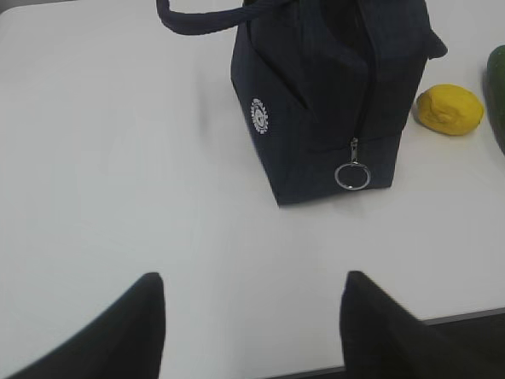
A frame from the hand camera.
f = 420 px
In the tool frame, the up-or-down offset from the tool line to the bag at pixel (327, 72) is 4.3 cm up.
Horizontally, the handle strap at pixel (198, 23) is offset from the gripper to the left.
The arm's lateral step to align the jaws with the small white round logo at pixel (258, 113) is 0.9 cm to the right.
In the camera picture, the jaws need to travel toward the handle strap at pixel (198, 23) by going up.
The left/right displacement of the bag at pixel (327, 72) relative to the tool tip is 5.6 cm to the right.
